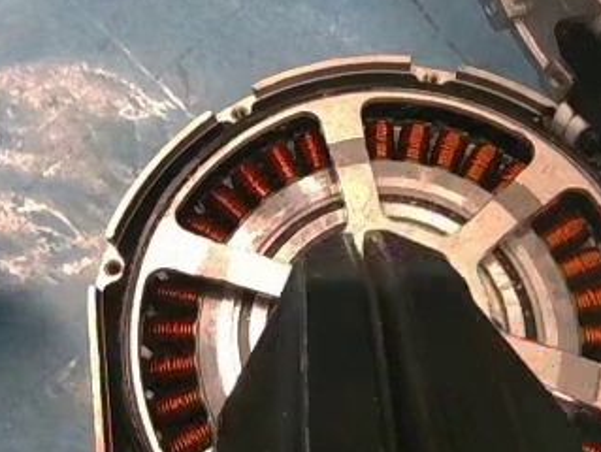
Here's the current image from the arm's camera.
Prompt: Which is closer to where the photo was taken from, the spot at x=279, y=166 or the spot at x=48, y=253?
Response: spot at x=279, y=166

Prompt: Can you tell me which is farther away, the spoked rotor at x=385, y=209 or the spot at x=260, y=390?
Response: spoked rotor at x=385, y=209

Prompt: depth check: the spot at x=68, y=194 beyond the spot at x=471, y=232?
Response: Yes.

Prompt: How far is the spot at x=255, y=247 from me, looking through this camera in centimetres? Round it.
Response: 13

